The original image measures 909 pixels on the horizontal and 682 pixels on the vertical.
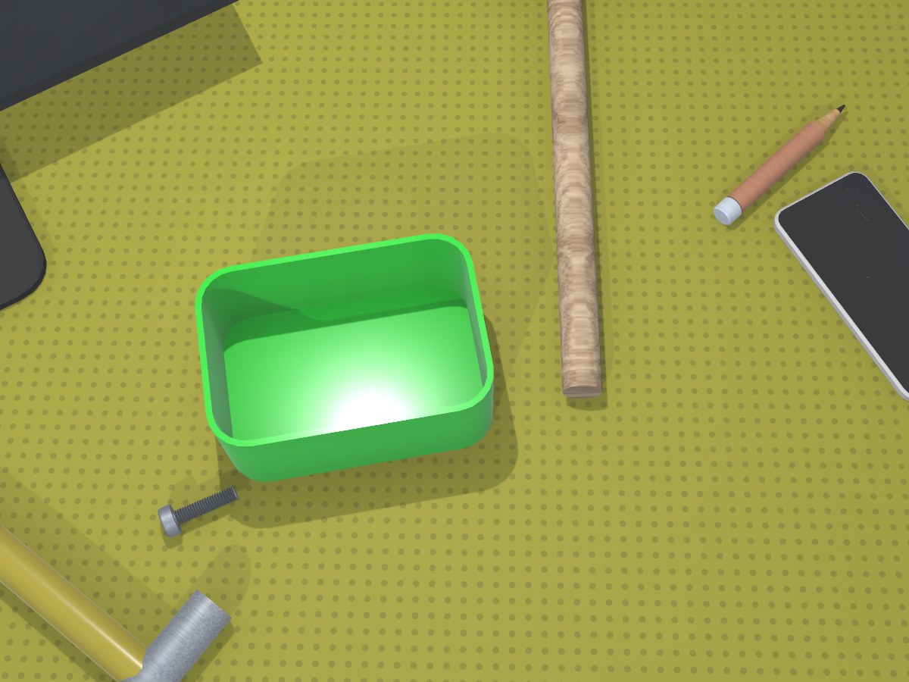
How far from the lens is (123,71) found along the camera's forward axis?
35.25 inches

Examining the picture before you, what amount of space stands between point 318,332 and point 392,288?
0.182 ft

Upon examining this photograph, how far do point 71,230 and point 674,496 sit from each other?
437mm

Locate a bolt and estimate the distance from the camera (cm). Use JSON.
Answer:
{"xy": [193, 511], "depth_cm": 75.8}

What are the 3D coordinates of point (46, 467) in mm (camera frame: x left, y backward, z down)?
(255, -784, 79)

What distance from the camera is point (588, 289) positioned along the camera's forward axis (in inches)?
31.35

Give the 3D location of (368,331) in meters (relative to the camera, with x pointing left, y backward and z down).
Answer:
(0.056, -0.811, -0.006)

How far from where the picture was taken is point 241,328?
0.814 meters

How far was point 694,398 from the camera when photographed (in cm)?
79.2

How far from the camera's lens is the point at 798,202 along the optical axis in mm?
835

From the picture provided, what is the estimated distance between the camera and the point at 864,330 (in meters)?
0.799

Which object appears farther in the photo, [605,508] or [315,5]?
[315,5]

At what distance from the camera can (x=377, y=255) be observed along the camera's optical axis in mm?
767

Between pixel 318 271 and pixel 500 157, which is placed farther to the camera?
pixel 500 157

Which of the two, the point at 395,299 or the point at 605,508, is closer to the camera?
the point at 605,508

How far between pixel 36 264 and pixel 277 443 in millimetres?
235

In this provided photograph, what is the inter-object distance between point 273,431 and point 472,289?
157 millimetres

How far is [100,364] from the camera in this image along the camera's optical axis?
2.656 feet
